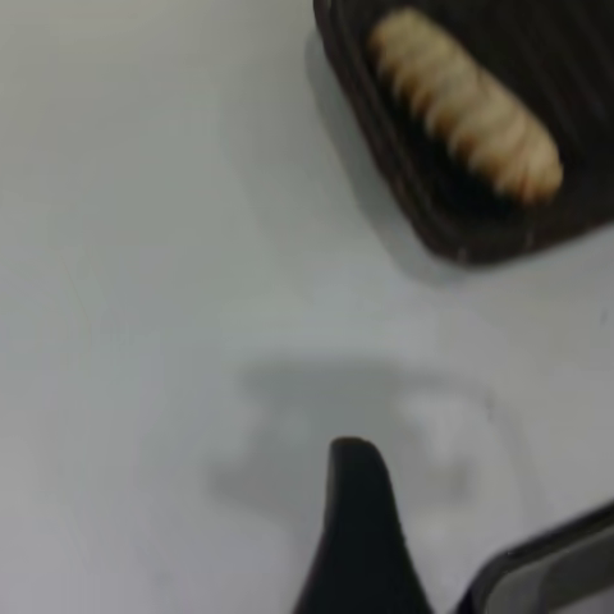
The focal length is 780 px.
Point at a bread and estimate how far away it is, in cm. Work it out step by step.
Location: (464, 102)
Edges: (375, 26), (556, 192)
Apparent span = sqrt((556 - 375)^2 + (192 - 26)^2) = 246 px
Real span ≈ 14.3 cm
Depth = focal length * real span / apparent span = 780 * 14.3 / 246 = 45.3 cm
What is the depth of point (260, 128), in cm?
53.2
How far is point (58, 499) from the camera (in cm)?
53.5
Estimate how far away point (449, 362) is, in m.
0.505
